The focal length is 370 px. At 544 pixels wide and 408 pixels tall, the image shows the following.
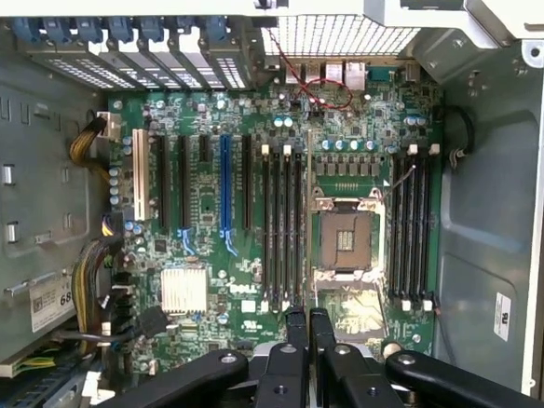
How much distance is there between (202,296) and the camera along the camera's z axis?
0.36 metres

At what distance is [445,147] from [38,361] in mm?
407

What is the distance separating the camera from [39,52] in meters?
0.25

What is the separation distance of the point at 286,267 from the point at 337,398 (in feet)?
0.88

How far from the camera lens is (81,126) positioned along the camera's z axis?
32.7cm

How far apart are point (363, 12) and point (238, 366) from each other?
18.8 cm

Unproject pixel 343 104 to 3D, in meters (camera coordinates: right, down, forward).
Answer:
(0.067, -0.094, 0.348)

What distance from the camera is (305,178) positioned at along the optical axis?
0.35m

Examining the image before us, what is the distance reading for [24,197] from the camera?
0.26m

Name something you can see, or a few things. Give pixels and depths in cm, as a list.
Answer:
- processor socket [346, 238]: 35.5 cm
- motherboard [258, 143]: 35.4 cm

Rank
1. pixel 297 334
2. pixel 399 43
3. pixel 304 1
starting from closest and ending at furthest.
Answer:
pixel 297 334, pixel 304 1, pixel 399 43

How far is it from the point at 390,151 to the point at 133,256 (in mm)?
270

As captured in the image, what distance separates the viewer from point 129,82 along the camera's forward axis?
0.33m

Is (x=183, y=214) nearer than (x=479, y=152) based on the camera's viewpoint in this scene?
No

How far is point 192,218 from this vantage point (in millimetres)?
361

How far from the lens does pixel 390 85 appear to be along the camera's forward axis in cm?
34.6

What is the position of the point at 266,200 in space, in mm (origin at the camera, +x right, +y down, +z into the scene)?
(-5, -3, 354)

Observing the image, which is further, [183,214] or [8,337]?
[183,214]
